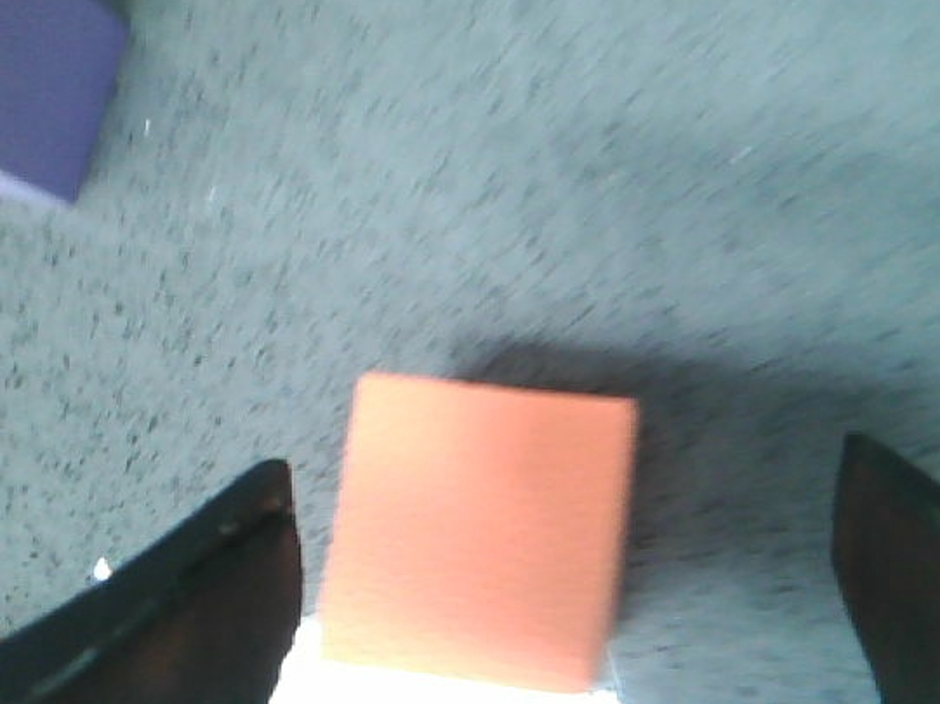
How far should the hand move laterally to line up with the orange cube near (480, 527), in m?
left 0.017 m
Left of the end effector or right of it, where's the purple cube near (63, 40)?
left
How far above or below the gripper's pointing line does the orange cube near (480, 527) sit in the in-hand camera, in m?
down 0.037 m
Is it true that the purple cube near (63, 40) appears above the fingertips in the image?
yes
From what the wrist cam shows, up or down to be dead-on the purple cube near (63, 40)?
up
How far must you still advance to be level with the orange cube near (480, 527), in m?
around 0.046 m
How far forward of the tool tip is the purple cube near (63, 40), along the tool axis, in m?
around 0.150 m
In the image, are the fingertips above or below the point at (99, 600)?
above
